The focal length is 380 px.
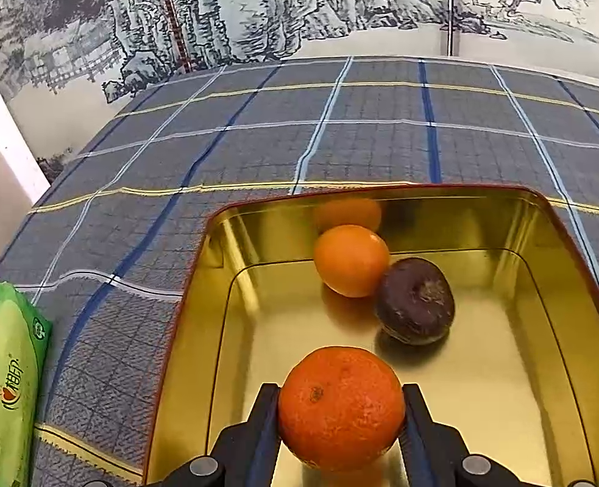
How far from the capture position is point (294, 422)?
93 mm

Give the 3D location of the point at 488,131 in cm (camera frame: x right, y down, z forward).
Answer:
(17.2, -11.1, 31.1)

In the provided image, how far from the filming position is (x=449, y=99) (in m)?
0.37

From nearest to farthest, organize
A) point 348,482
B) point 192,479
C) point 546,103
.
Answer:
point 192,479 → point 348,482 → point 546,103

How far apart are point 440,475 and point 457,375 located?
102mm

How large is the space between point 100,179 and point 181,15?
41.2 centimetres

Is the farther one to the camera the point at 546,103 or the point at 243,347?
the point at 546,103

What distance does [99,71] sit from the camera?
64.6 centimetres

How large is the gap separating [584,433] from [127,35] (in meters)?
0.83

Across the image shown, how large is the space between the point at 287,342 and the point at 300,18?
24.11 inches

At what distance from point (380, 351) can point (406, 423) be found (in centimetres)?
8.2

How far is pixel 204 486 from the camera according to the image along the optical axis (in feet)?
0.21

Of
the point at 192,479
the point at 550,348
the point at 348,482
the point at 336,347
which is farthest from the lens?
the point at 550,348

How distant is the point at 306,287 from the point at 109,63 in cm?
70.8

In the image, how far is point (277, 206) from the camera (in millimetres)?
193

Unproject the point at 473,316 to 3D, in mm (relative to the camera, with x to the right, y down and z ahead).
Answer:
(90, 36, 177)

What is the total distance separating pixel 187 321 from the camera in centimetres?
15.0

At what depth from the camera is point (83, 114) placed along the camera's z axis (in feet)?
2.34

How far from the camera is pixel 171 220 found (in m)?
0.28

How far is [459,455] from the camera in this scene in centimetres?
7.1

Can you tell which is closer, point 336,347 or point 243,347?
point 336,347

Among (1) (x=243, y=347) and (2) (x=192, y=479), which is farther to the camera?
(1) (x=243, y=347)

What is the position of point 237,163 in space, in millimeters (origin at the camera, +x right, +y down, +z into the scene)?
(-55, -71, 323)
